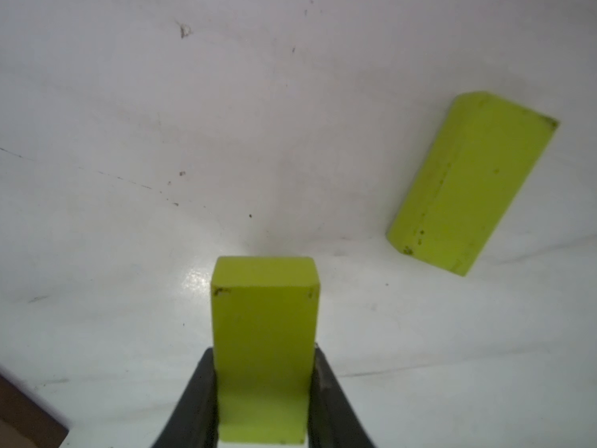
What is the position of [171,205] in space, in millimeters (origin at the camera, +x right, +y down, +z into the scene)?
(-59, -8, 116)

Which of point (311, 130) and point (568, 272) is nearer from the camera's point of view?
point (311, 130)

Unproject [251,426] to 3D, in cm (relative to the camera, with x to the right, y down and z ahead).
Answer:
(-1.6, 6.0, 8.7)

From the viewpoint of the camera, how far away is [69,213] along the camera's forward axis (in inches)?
4.49

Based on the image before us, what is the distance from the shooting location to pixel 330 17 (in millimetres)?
99

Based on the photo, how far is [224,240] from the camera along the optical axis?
12.4cm

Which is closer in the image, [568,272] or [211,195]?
[211,195]

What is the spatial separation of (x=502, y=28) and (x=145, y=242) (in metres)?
0.166

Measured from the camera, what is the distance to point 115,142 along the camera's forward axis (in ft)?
0.347

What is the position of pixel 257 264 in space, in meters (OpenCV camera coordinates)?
(-0.013, 0.011, 0.081)

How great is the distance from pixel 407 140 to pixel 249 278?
0.278 ft

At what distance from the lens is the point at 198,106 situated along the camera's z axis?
0.104m

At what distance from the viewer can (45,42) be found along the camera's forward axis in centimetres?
9.2

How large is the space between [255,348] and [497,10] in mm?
136

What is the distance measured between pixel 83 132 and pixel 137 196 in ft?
0.112

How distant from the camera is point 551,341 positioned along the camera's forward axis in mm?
149

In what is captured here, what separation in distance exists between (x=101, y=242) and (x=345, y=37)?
0.138 metres

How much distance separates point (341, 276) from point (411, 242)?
0.036m

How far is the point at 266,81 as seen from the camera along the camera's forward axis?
104mm

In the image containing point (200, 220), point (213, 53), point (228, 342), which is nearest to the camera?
point (228, 342)

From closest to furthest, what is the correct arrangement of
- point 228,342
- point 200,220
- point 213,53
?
point 228,342, point 213,53, point 200,220

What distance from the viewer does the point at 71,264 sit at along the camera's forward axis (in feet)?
0.400
